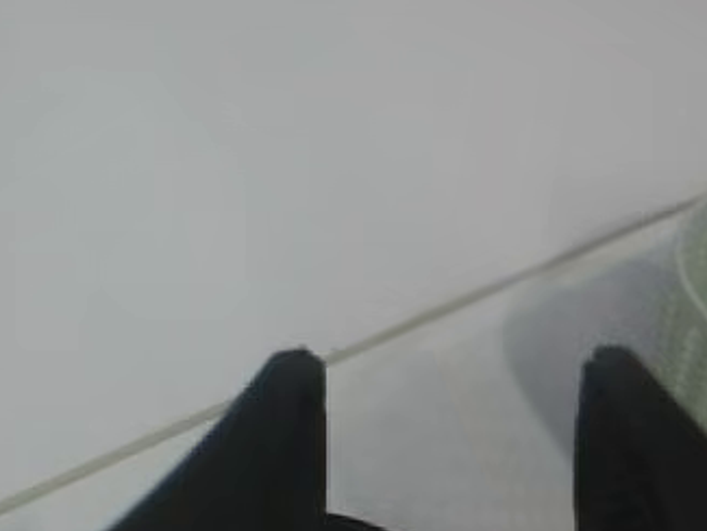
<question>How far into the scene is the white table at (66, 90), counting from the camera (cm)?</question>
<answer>46.8</answer>
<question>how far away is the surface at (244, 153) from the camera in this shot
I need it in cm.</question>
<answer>44.3</answer>
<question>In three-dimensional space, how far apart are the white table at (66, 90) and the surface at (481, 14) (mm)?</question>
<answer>200</answer>
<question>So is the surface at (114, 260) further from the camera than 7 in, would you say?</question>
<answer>Yep</answer>
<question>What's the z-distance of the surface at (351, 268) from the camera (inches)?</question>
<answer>15.8</answer>
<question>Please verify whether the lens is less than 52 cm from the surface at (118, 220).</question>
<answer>Yep</answer>
